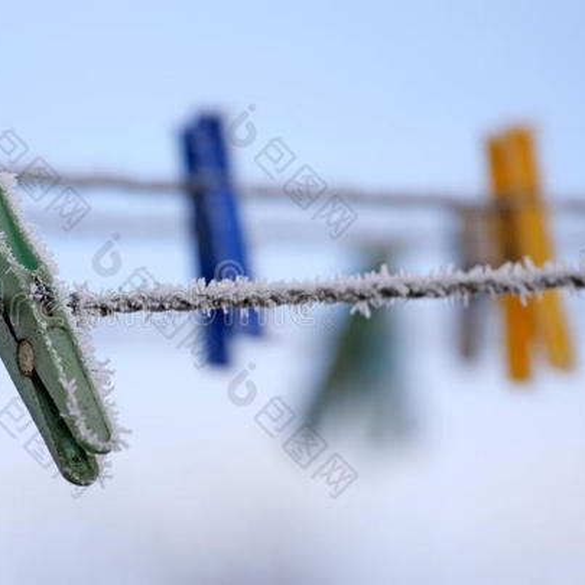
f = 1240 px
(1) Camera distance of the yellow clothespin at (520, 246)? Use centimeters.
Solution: Maybe 42.6 centimeters.
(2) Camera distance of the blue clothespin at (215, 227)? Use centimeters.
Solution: Maybe 38.1 centimeters.
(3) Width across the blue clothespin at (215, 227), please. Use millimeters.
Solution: Something like 13 millimeters.
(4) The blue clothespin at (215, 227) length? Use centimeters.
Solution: Maybe 7.7 centimeters.
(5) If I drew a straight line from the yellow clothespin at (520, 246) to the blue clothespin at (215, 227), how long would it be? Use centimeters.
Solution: 11.6 centimeters
